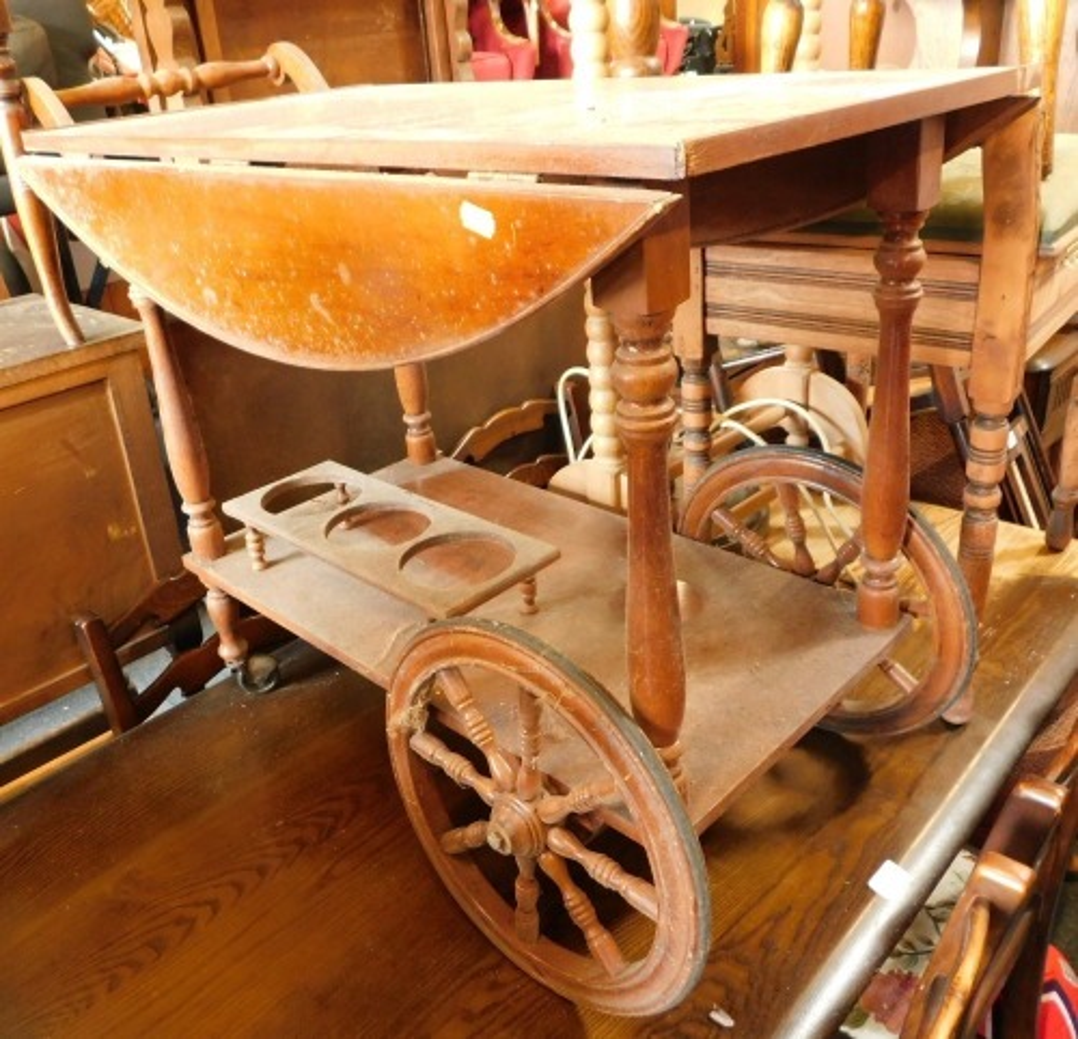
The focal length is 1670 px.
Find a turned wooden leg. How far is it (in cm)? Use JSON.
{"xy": [897, 309], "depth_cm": 141.9}
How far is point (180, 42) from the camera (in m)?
2.088
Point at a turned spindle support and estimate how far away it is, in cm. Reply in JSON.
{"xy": [650, 473], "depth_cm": 118.6}
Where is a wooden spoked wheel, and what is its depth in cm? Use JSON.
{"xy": [548, 815], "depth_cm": 131.1}
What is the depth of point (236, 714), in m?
1.796
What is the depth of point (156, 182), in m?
1.352
